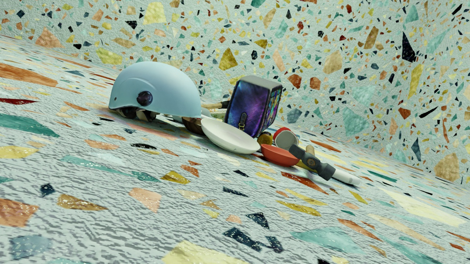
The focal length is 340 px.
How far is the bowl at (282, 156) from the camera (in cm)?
97.6
